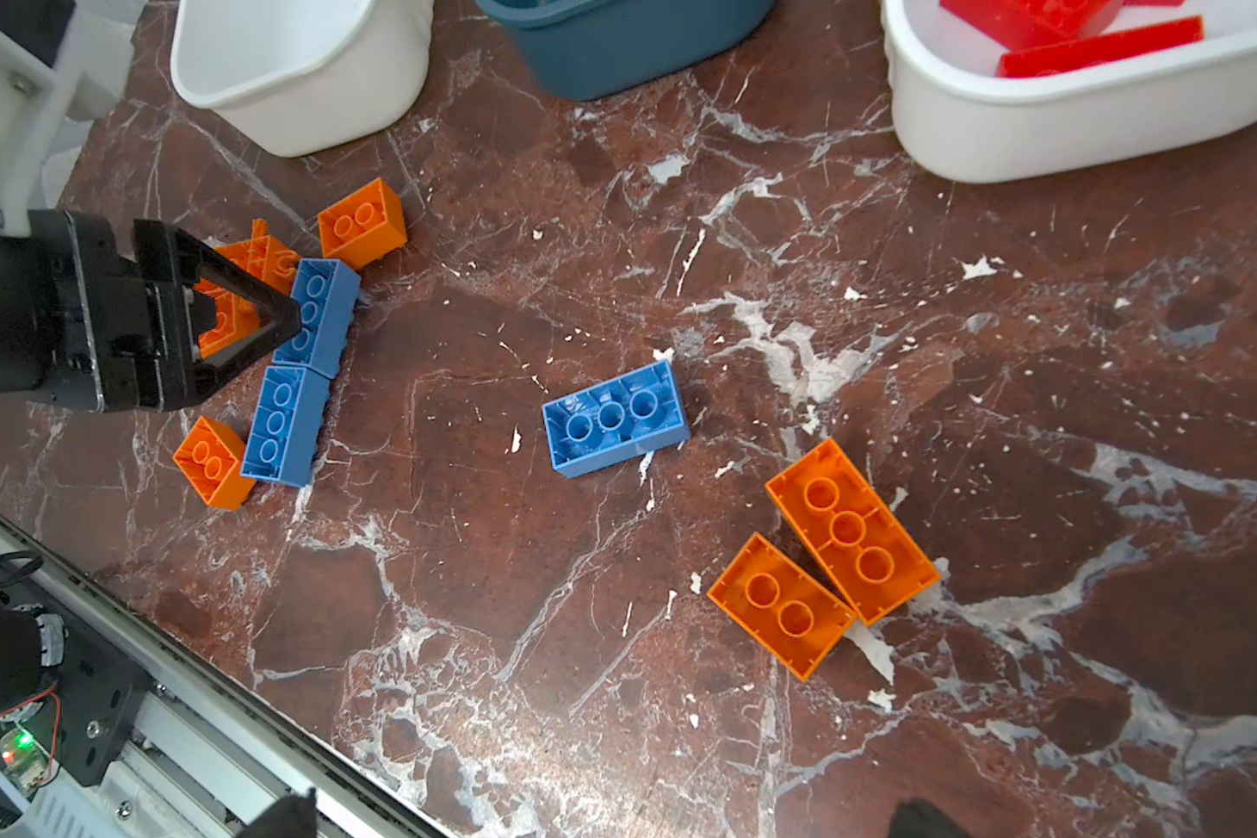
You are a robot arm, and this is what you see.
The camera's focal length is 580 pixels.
Hit the white tub at (x=307, y=27) sideways toward the nearest side edge of the frame. Which way is that, right or left?
A) right
B) left
=> B)
Looking at this photo directly, which side of the picture is the white tub at (x=307, y=27) on, left or right?
A) left
B) right
=> A)
